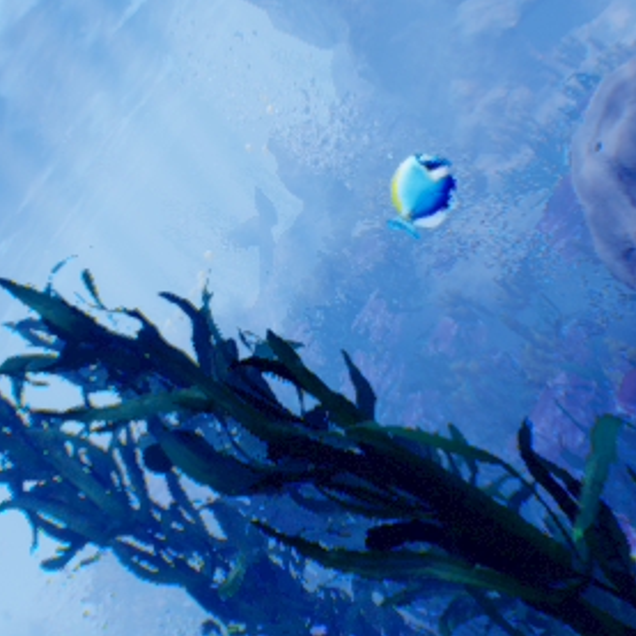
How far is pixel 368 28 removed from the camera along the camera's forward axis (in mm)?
19896

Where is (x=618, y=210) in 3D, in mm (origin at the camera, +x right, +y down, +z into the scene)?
(2893, -1083, 7170)

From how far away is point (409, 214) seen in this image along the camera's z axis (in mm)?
3772

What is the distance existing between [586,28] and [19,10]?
14.6 meters

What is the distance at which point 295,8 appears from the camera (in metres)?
24.7

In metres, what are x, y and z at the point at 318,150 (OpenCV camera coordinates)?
(-0.03, -6.67, 28.17)

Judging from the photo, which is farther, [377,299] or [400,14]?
[400,14]

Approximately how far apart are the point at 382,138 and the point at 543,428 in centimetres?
1459

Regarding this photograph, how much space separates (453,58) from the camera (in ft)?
61.7

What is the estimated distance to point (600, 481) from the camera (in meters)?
2.85

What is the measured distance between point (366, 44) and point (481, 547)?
64.0 ft

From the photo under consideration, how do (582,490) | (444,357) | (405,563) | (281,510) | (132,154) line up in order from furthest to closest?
(132,154), (444,357), (281,510), (582,490), (405,563)

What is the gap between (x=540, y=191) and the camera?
1575 centimetres

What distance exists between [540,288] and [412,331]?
347 centimetres

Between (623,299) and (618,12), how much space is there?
9.53 meters

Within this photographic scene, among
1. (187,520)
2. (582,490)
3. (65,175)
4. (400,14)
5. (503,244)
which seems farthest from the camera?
(65,175)

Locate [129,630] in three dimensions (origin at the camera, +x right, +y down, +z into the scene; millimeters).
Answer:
(-5918, 9516, 24032)

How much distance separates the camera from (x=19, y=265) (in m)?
38.9

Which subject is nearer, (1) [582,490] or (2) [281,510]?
(1) [582,490]

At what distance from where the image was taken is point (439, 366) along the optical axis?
13.6m

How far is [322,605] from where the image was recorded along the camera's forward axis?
21.9 feet

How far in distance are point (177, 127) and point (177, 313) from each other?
43.1 m

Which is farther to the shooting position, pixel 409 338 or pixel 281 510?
pixel 409 338
